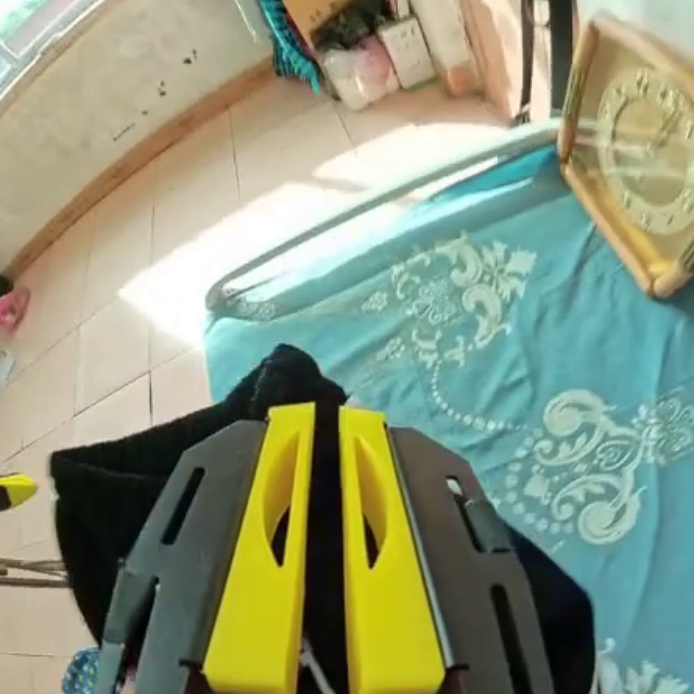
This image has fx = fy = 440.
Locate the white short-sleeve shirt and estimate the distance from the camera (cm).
This photo doesn't show any white short-sleeve shirt.
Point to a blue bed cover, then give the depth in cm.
(666, 476), 62.1 centimeters
